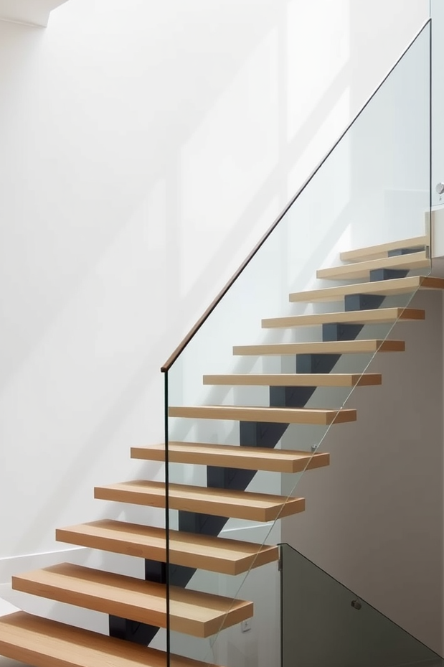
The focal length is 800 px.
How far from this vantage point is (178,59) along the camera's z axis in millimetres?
5434

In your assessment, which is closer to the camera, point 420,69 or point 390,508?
point 420,69

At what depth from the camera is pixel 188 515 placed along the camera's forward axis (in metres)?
3.14

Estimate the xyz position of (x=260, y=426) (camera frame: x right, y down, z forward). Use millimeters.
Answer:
(184, 443, 3790)

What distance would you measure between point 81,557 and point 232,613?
6.95ft

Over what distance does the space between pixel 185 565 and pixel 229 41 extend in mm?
3927

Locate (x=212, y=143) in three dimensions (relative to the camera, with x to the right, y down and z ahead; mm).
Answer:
(-62, -1290, 5587)

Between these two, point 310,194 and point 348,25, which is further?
point 348,25

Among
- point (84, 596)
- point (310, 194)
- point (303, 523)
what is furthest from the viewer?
point (303, 523)

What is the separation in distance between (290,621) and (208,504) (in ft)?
6.29

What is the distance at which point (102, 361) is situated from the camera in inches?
199

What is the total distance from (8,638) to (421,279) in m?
2.97

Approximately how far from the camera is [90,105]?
507 centimetres

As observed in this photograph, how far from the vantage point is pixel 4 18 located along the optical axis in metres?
4.78

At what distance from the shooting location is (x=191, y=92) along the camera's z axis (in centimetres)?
549

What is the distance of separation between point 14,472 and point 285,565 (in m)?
1.69

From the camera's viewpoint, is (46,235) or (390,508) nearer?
(46,235)

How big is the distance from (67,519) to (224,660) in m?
1.80

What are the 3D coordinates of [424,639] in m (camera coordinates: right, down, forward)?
(1.74, 2.62, 6.72)

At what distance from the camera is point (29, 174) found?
15.9 feet

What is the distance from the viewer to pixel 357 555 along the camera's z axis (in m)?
6.45

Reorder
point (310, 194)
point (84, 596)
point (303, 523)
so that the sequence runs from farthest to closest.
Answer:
point (303, 523) → point (310, 194) → point (84, 596)

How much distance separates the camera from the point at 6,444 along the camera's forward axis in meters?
4.71
